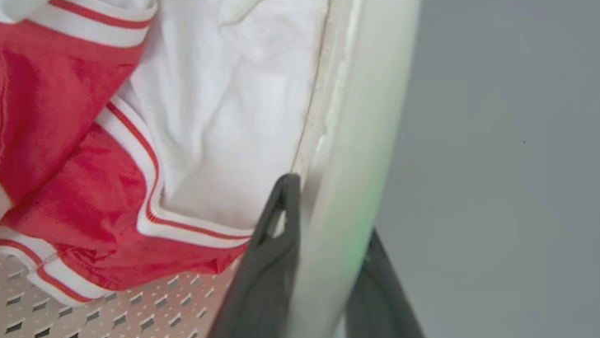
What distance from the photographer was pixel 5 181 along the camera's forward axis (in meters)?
0.185

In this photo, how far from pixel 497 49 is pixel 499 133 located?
8.5 cm

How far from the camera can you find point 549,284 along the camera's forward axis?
41.5 cm

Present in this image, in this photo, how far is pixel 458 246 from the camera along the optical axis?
41.3 cm

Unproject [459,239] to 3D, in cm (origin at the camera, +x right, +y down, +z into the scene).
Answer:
(16.2, 7.2, 41.3)

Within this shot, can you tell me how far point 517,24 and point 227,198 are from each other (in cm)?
36.6

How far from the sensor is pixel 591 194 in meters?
0.411

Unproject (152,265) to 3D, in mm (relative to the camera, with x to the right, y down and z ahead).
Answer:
(-76, 49, 210)

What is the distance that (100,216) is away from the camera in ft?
0.657

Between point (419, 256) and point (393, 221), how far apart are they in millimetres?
45

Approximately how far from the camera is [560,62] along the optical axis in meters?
0.406

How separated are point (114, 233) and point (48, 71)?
8.0 centimetres

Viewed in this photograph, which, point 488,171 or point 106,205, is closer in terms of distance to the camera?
point 106,205

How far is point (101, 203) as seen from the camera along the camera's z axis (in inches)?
7.87

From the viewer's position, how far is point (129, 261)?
0.201 m

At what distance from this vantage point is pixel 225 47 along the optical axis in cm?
19.6

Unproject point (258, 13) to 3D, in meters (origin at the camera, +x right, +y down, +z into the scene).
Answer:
(-0.020, -0.075, 0.196)

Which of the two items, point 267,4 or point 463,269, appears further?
point 463,269

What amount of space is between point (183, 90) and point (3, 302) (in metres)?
0.141

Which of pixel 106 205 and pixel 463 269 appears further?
pixel 463 269

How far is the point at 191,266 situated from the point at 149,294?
3.0 cm
